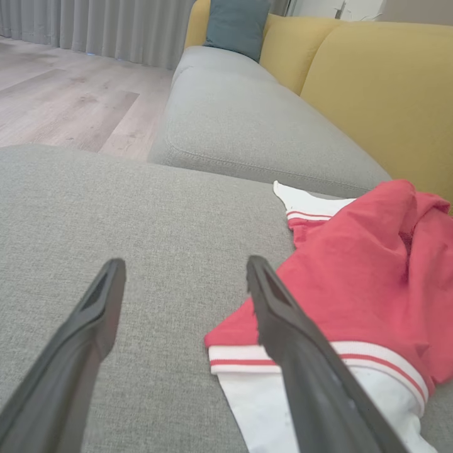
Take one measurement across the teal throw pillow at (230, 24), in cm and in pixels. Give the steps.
Actual span ~ 42.2 cm
Edges: (209, 20), (262, 31)
Span in the image = sqrt((262 - 209)**2 + (31 - 20)**2) = 54 px
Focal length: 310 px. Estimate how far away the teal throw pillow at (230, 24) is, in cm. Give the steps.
Depth = focal length * actual span / span in the image = 310 * 42.2 / 54 = 242.3 cm
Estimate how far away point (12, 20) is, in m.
3.09
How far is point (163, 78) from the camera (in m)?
2.89
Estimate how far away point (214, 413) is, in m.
0.17
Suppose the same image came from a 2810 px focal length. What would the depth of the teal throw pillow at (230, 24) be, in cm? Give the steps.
Depth = focal length * actual span / span in the image = 2810 * 42.2 / 54 = 2196.0 cm
